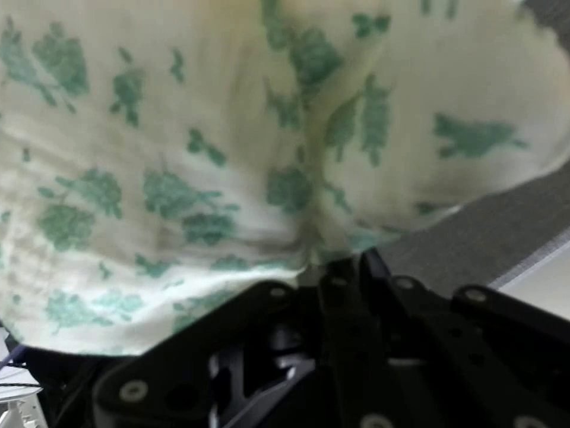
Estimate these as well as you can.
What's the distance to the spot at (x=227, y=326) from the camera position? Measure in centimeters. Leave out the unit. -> 10.4
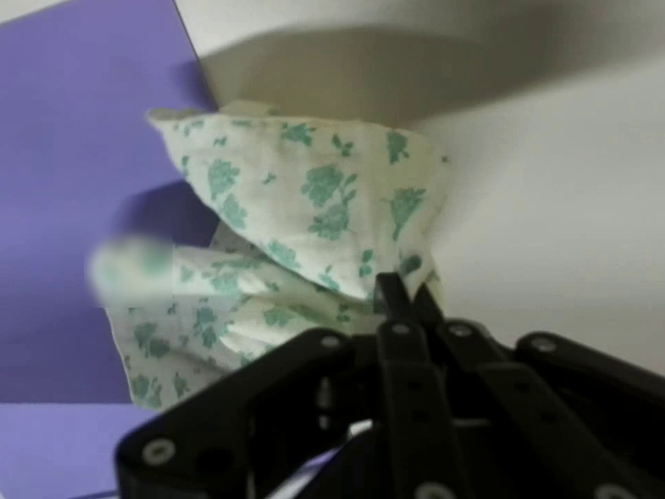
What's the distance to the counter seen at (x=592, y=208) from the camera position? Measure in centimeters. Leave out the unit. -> 28.2
